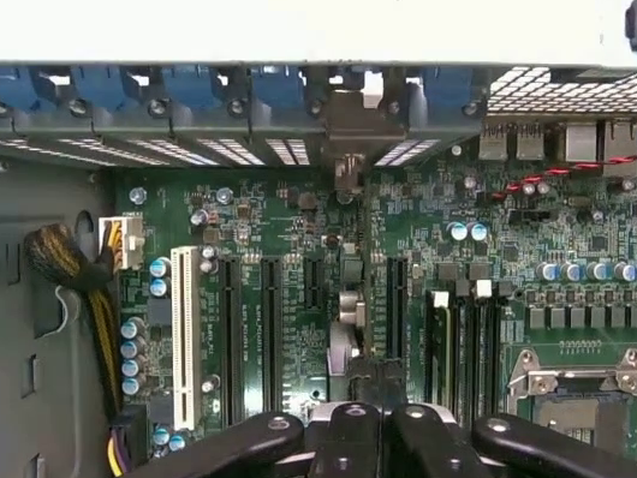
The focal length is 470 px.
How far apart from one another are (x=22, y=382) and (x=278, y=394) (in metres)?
0.108

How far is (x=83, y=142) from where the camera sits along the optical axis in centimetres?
14.3

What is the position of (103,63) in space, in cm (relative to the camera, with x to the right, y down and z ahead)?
(-3.8, -3.1, 8.4)

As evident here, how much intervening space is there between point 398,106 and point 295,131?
1.10 inches

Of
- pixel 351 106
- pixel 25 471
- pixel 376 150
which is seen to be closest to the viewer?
pixel 351 106

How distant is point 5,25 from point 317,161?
0.432 ft

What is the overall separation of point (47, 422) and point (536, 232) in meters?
0.231

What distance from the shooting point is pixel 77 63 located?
8.4cm

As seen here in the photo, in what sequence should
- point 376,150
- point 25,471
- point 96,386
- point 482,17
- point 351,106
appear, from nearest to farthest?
point 482,17 < point 351,106 < point 376,150 < point 25,471 < point 96,386

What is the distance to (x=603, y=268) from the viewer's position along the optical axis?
22.4cm

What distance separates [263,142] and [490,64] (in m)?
0.078

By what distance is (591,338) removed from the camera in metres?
0.234

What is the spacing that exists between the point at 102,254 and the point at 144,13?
0.135m

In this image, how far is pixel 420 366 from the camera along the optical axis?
0.235m

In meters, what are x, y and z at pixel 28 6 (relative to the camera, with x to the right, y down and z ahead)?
(-0.049, -0.040, 0.081)

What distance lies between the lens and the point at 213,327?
23.5 centimetres

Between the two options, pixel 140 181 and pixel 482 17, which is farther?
pixel 140 181

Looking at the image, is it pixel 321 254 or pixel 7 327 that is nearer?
pixel 7 327

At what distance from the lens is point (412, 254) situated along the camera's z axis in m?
0.232

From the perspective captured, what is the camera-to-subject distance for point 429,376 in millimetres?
235

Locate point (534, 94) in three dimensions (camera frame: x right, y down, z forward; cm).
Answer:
(7.7, -5.1, 16.2)

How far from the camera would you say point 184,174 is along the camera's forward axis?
9.15 inches

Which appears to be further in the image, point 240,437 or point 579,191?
point 579,191
